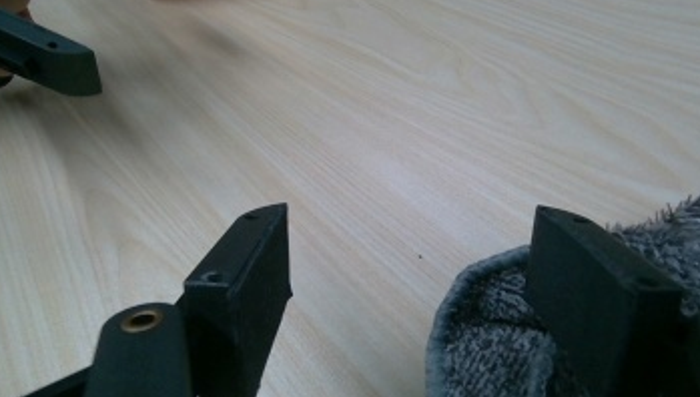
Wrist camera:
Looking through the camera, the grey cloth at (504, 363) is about 11.0 cm away.
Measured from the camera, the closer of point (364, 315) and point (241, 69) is point (364, 315).
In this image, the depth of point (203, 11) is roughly 31.7 cm.
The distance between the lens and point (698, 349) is 5.9 cm.
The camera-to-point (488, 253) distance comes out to 15.3 cm.
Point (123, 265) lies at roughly 17.8 cm from the camera.
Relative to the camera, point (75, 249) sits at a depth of 18.8 cm.
